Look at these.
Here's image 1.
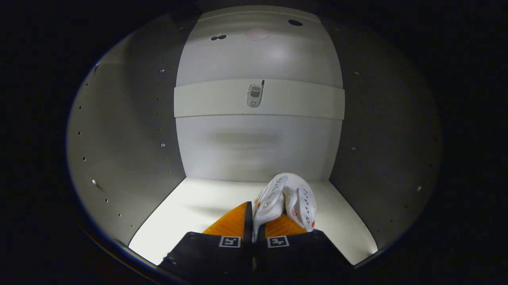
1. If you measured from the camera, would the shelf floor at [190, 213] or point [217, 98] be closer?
shelf floor at [190, 213]
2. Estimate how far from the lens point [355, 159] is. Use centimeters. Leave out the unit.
18.4
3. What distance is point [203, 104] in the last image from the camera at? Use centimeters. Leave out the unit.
21.8
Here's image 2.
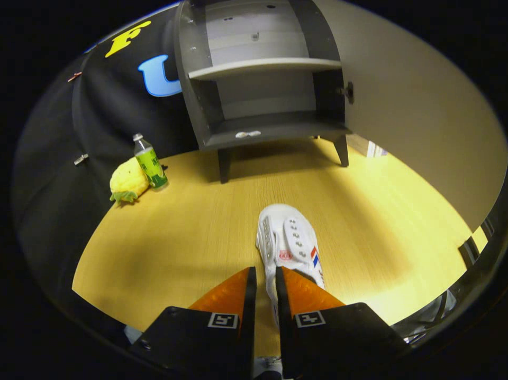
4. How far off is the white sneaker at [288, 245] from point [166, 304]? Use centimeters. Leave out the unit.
22.5
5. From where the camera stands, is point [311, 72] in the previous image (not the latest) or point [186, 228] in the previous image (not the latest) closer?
point [186, 228] in the previous image (not the latest)
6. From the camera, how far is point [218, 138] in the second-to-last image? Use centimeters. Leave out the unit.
24.2
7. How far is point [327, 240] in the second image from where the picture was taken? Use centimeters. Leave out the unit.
24.5
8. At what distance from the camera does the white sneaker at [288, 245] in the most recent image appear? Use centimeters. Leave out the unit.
19.3
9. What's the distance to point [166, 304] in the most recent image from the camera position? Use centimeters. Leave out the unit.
18.6
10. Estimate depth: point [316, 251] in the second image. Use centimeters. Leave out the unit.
18.8
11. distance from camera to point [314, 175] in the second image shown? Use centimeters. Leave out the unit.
40.0
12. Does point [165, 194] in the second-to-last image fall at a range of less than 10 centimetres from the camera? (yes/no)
No
